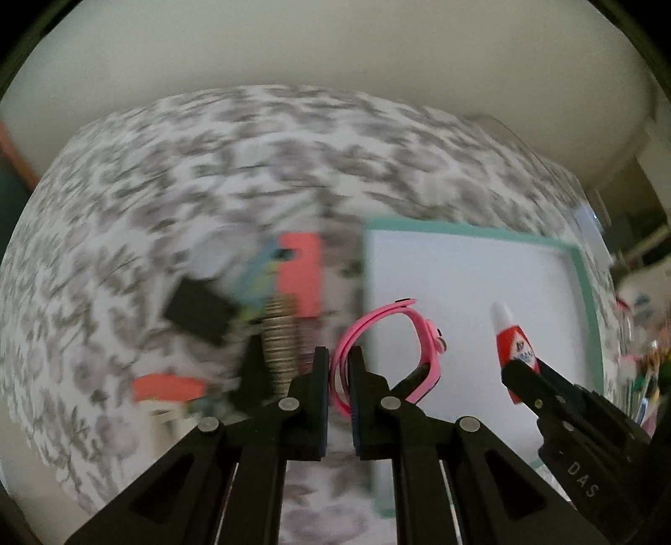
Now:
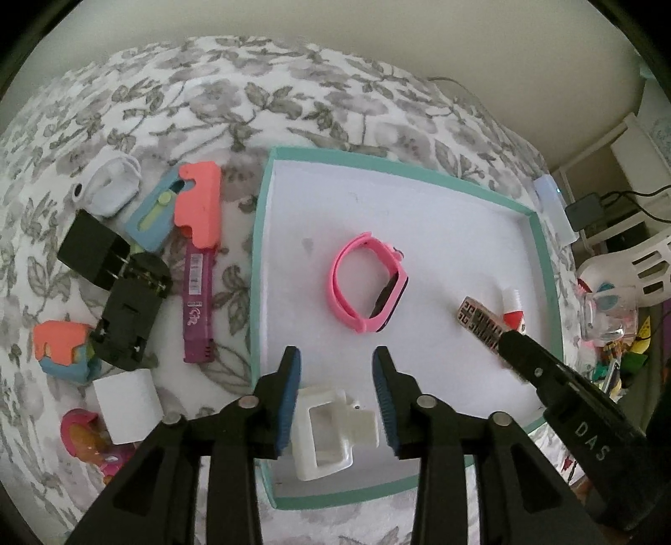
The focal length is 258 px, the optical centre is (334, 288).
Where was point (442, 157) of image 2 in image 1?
[496, 206]
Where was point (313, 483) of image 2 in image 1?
hidden
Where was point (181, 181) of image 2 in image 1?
[283, 250]
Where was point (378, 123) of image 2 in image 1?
[442, 180]
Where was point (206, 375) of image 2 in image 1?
hidden
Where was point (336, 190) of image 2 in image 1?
[418, 254]
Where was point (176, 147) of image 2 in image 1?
[265, 212]
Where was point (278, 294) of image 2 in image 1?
[381, 348]
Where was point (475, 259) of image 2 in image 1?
[529, 300]
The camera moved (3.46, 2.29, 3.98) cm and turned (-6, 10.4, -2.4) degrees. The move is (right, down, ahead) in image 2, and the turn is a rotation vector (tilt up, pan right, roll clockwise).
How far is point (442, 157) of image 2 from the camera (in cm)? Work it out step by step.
In image 1: (496, 206)
Lens distortion: too large to triangulate
Depth by eye ≈ 23.5 cm
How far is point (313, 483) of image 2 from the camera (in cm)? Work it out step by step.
In image 1: hidden, so can't triangulate
Depth by eye ≈ 13.6 cm
